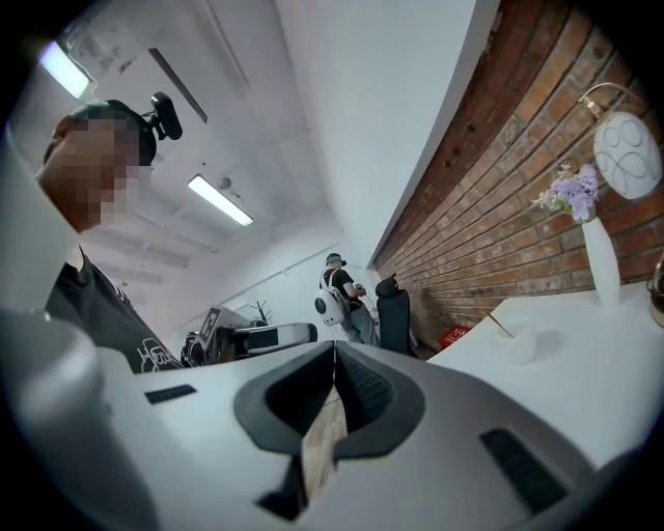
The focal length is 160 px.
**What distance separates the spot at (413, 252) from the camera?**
Approx. 121cm.

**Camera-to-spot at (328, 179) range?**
Approx. 218cm.

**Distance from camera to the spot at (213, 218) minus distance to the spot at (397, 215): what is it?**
Approx. 149cm.

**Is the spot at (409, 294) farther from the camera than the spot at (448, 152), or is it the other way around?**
The spot at (409, 294).

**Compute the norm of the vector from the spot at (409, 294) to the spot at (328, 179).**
Approx. 194cm.

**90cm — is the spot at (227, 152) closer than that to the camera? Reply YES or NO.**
NO.

